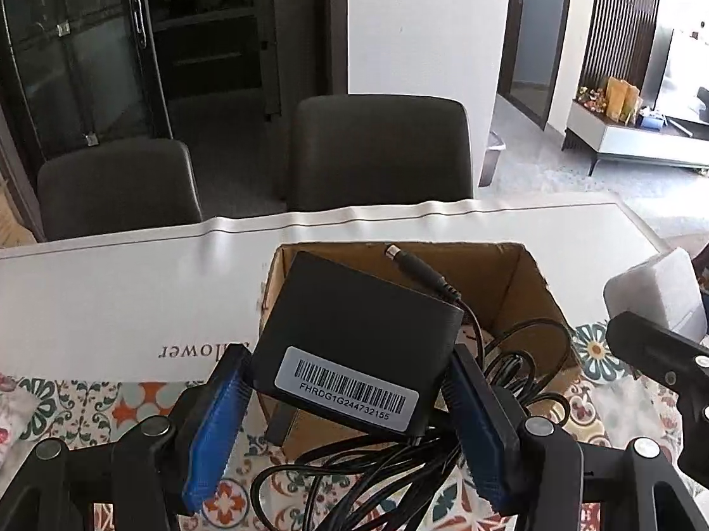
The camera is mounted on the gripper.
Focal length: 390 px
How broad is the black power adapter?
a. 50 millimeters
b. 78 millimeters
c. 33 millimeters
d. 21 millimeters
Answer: a
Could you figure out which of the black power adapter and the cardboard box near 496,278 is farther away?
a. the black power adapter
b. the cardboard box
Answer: b
